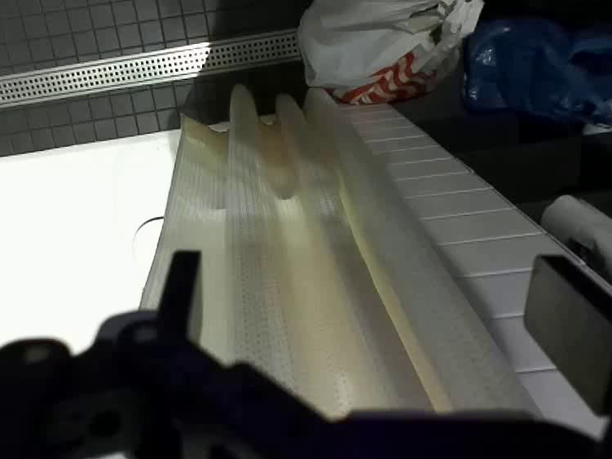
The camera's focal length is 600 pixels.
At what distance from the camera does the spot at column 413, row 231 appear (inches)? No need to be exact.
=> 25 inches.
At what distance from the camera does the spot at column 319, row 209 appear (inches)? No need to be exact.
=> 31 inches.
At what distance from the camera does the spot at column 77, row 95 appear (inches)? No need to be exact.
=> 56 inches.
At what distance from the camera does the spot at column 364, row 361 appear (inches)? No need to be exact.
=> 19 inches.
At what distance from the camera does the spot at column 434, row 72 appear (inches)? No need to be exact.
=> 50 inches.
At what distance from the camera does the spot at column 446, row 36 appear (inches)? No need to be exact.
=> 44 inches.
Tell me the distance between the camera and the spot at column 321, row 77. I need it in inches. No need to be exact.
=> 55 inches.
